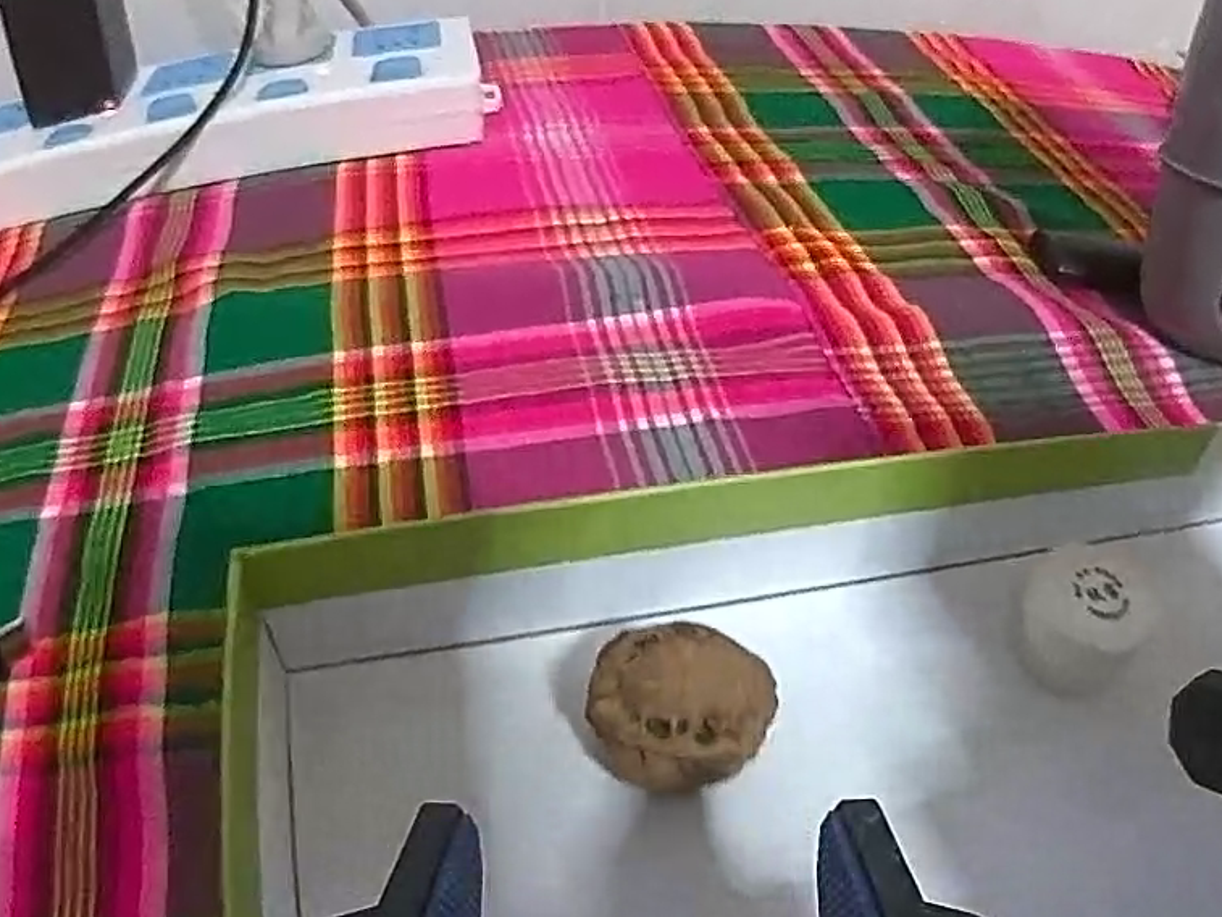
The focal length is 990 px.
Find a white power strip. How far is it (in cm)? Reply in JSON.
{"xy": [284, 128], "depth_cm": 30.1}
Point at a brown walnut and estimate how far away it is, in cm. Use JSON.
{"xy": [678, 706], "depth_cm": 15.7}
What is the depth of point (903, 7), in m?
0.48
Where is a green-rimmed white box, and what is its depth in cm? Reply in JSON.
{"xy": [746, 496], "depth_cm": 17.6}
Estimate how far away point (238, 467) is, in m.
0.22
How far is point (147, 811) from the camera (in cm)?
16.3
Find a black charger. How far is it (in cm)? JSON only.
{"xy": [58, 31], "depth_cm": 26.4}
